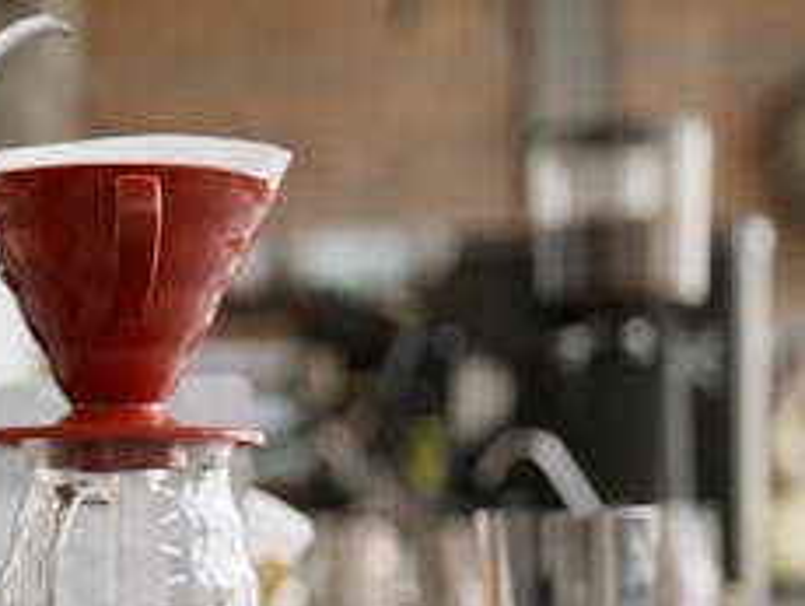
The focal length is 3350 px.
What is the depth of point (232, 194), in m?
1.16
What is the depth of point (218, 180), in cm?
115.8
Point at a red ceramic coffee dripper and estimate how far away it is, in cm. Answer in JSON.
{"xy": [120, 267], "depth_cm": 115.9}
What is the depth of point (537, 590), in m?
1.43
